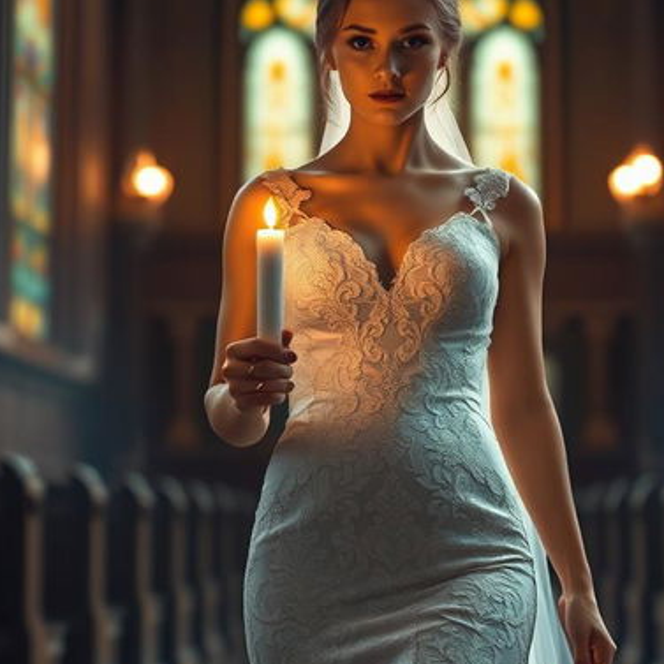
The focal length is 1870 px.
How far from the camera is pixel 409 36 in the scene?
102 inches

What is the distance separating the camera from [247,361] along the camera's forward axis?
229 cm

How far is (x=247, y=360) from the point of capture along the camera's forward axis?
7.52ft

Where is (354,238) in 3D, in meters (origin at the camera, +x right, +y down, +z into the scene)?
(0.03, -0.13, 2.66)

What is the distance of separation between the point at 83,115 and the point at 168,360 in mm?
2197

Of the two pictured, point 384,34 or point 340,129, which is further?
point 340,129

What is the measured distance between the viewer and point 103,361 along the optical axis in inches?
555

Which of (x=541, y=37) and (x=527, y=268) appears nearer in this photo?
(x=527, y=268)

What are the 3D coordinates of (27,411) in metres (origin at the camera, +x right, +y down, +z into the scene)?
(-2.01, 0.52, 12.39)

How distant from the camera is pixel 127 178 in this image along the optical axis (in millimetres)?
13905

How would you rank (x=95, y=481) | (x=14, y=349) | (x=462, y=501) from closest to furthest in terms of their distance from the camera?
(x=462, y=501), (x=95, y=481), (x=14, y=349)

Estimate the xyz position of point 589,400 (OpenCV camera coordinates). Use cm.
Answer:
(204, 54, 1479)

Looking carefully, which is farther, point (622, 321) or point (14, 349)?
point (622, 321)

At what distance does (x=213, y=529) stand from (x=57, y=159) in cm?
320

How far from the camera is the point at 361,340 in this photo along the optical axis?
2.60 m

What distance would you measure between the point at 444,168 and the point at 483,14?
13.3 metres

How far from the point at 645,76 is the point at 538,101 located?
114cm

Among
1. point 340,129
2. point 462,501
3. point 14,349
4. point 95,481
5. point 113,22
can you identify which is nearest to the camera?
point 462,501

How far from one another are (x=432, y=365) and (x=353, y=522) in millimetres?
250

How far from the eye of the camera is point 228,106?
50.7 feet

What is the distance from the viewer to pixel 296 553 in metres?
2.51

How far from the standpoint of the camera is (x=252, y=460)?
47.9ft

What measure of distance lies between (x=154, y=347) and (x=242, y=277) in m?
12.4
